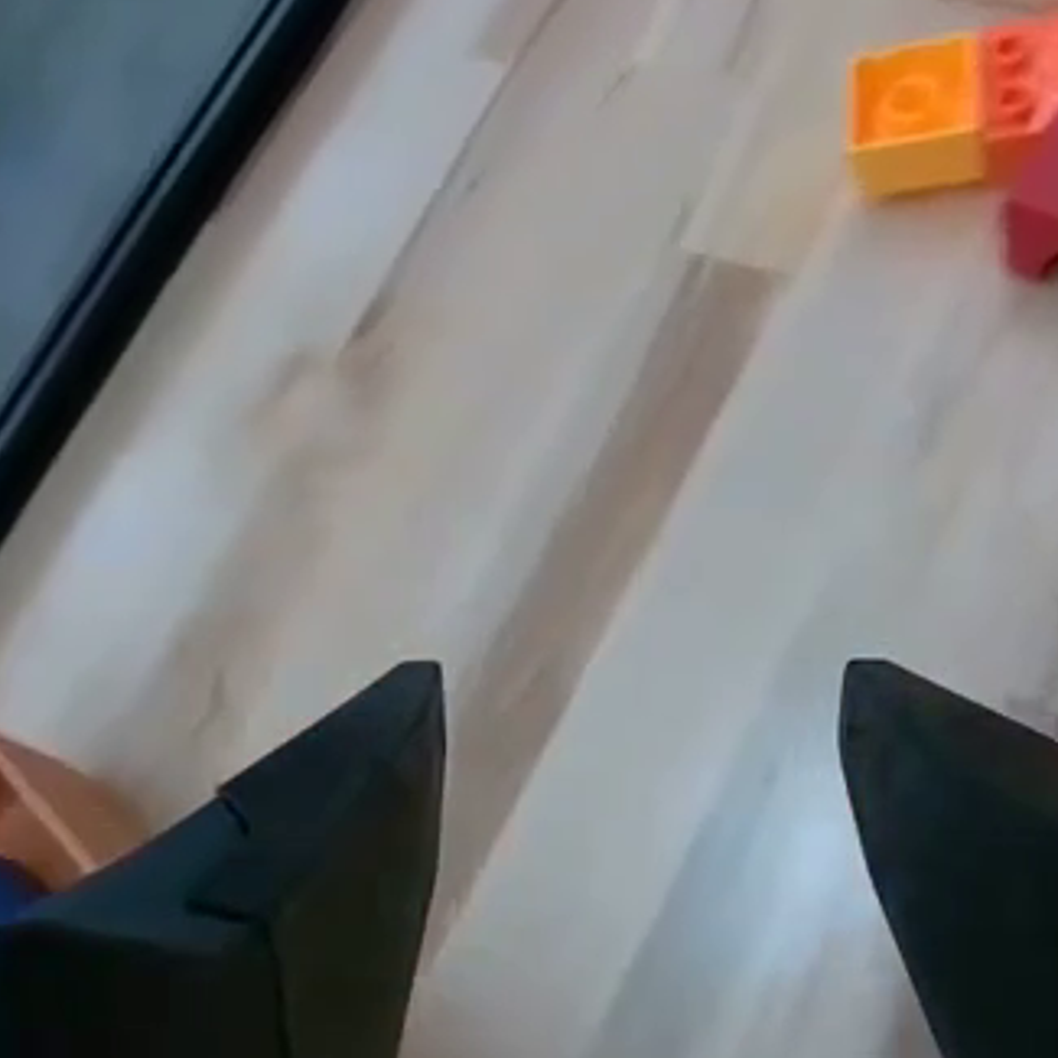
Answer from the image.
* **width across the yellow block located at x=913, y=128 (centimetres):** 3.2
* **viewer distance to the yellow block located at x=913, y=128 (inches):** 10.4
